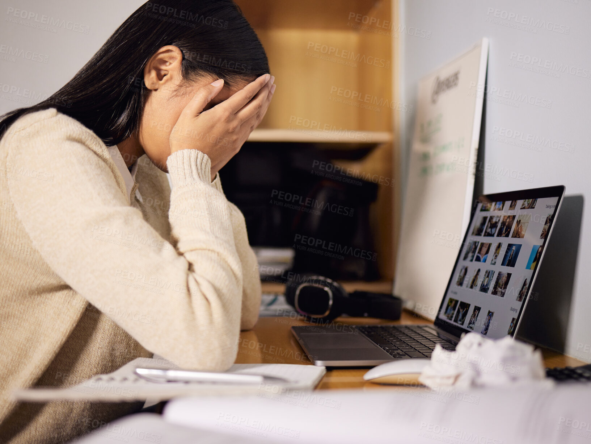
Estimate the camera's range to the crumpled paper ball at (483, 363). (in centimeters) 44 cm.
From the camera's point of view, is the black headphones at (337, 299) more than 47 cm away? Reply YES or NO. YES.
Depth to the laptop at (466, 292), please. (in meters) 0.69 m.
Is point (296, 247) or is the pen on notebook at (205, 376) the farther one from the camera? Point (296, 247).
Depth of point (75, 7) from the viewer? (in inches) 44 in.
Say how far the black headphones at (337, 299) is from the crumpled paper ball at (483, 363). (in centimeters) 38 cm.
